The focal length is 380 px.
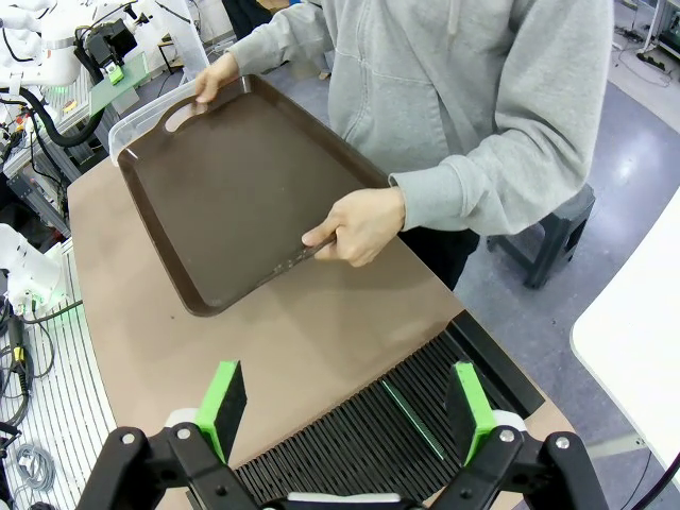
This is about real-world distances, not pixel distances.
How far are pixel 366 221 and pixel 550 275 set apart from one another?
137.9 cm

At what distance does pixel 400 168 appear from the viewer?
0.593m

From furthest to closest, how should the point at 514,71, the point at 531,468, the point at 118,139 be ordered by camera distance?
1. the point at 118,139
2. the point at 514,71
3. the point at 531,468

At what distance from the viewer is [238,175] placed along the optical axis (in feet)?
1.795

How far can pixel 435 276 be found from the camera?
610 millimetres

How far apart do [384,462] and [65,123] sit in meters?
1.927

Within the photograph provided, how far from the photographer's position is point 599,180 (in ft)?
5.580

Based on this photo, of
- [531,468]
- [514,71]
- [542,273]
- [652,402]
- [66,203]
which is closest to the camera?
[531,468]

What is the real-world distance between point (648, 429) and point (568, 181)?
0.415 m

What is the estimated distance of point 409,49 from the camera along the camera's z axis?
1.450 ft

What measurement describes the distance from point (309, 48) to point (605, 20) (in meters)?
0.522

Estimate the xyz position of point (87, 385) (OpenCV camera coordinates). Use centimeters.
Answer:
(-59.3, 27.7, 72.7)

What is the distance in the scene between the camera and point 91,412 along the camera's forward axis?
691 millimetres

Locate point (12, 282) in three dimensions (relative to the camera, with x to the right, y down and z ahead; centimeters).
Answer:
(-90.6, 4.1, 76.9)

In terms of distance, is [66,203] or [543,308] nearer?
[543,308]

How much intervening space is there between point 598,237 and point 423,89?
1.544m

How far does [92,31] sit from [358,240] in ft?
2.041

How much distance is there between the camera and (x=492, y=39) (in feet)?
1.216

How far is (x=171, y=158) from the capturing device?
1.906ft

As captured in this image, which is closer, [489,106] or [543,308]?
[489,106]

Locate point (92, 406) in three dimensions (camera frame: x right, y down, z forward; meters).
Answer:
(-0.564, 0.318, 0.699)

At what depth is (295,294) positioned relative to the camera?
0.626 m
